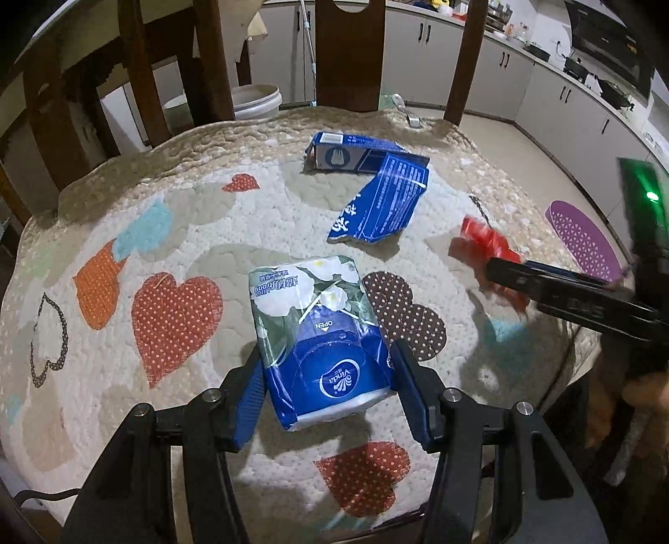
dist point (226,198) to the white bucket located at (255,101):
646 millimetres
camera depth of point (460,203):
253 millimetres
quilted table cover pixel:
(167,209)
point (394,303) or point (507,99) in front:
Point (394,303)
